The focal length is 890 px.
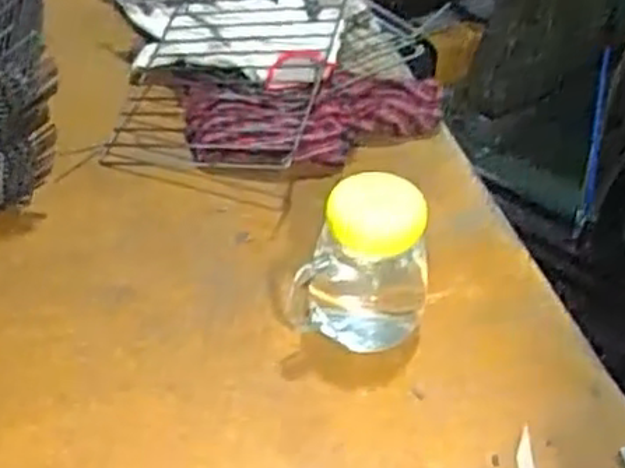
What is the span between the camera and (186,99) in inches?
33.17

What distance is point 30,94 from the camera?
684 mm

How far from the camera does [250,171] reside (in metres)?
0.775

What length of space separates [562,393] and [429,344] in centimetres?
9.4

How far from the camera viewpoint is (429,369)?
626 millimetres

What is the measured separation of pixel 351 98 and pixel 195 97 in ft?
0.491

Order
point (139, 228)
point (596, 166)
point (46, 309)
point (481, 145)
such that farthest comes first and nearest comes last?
point (481, 145) > point (596, 166) > point (139, 228) > point (46, 309)

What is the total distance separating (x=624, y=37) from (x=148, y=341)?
80.1 cm

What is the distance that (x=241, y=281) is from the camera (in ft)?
2.245

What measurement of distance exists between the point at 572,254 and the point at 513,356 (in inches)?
24.69

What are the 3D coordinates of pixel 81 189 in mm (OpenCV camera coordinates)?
(-207, -40, 784)

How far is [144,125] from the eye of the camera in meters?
0.826

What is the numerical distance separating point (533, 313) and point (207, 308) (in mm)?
247

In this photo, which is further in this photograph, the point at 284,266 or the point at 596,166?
the point at 596,166

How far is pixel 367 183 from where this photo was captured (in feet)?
1.969

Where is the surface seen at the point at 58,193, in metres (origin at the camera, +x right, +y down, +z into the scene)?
(-0.225, -0.036, 0.770)

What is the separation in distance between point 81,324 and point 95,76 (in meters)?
0.385

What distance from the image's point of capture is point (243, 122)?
78.7 cm

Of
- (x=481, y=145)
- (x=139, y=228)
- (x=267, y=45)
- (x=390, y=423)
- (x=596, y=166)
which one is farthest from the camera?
(x=481, y=145)

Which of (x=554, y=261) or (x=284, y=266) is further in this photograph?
(x=554, y=261)

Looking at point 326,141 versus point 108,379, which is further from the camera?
point 326,141

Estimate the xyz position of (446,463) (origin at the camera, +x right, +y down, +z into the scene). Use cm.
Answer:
(8.4, 14.5, 56.7)

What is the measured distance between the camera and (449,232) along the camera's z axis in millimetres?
757
